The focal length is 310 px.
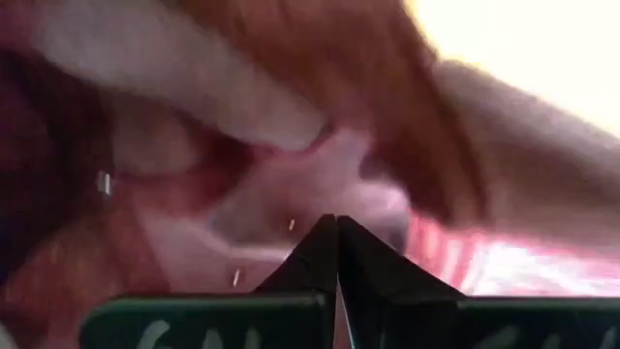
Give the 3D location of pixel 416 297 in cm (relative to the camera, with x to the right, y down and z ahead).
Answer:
(1.9, 2.2, 5.6)

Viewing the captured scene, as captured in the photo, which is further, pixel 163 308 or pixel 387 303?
pixel 387 303

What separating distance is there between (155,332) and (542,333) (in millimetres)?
45

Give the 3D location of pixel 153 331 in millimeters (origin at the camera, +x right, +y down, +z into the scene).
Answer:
(-18, 17, 35)

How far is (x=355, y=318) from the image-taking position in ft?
0.264

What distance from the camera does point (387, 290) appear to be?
0.198 ft

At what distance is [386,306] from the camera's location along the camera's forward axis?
59 millimetres

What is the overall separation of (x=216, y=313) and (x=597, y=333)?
4.4cm

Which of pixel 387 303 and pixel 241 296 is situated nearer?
pixel 241 296

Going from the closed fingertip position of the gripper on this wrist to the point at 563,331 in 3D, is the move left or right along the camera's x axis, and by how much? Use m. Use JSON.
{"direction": "right", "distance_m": 0.019}

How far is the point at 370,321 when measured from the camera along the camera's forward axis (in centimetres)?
6.8

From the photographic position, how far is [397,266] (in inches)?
2.73

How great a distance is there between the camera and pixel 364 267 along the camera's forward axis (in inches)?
2.78

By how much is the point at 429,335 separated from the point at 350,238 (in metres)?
0.042

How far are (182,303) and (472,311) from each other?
0.032 m

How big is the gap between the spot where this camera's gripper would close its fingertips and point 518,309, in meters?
0.076

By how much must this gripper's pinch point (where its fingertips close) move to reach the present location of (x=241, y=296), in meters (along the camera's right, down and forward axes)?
(-0.018, -0.006, -0.074)

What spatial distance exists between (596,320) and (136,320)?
0.052m

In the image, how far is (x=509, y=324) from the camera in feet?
0.117

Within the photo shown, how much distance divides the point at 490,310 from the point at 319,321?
19 millimetres

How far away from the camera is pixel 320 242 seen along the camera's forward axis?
81mm

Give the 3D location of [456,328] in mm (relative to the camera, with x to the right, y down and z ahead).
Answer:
(17, 18, 37)

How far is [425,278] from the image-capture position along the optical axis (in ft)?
0.212
